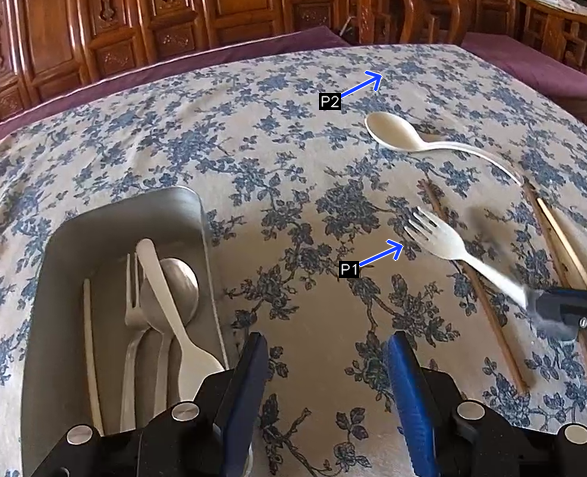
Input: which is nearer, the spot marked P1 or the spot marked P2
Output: The spot marked P1.
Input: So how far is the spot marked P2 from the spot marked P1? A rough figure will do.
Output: About 36 centimeters.
